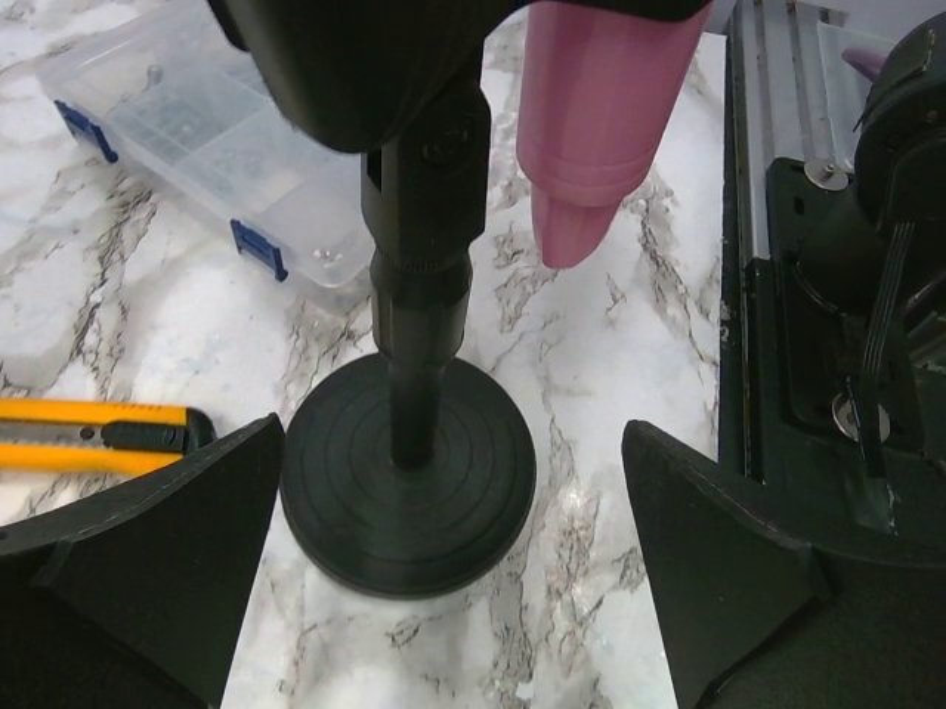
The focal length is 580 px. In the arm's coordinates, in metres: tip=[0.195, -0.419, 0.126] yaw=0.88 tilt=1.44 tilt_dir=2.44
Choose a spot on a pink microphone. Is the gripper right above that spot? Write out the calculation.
Pink microphone: at (606, 73)
Going straight down, the gripper lands at: (436, 537)
Error right in the picture ~ 0.021 m
Error up in the picture ~ 0.033 m
Picture right, in the arm's axes = (cos(yaw), sin(yaw)) = (cos(0.88), sin(0.88)) = (0.637, 0.771)
Picture up, in the arm's axes = (-sin(yaw), cos(yaw)) = (-0.771, 0.637)
Move = error right * picture right + error up * picture up = 0.021 * (0.637, 0.771) + 0.033 * (-0.771, 0.637) = (-0.012, 0.037) m
New position = tip + move = (0.195, -0.419) + (-0.012, 0.037) = (0.183, -0.382) m
Distance to move = sqrt((-0.012)**2 + 0.037**2) = 0.039 m
Lined up (within 0.02 m)? 0.039 >= 0.02, so no
